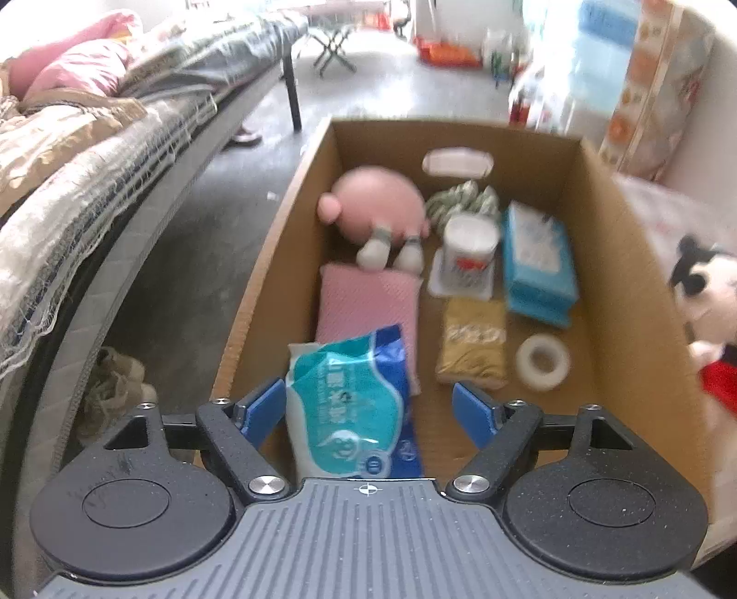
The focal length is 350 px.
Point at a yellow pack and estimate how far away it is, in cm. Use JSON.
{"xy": [472, 341], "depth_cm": 25.9}
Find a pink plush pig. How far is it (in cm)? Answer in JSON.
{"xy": [378, 208], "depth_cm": 29.3}
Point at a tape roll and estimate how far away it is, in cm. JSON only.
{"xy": [542, 362], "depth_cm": 26.6}
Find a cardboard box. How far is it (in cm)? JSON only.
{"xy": [277, 258], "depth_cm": 21.4}
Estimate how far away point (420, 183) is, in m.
0.37
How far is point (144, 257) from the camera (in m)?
0.58
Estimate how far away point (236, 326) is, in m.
0.18
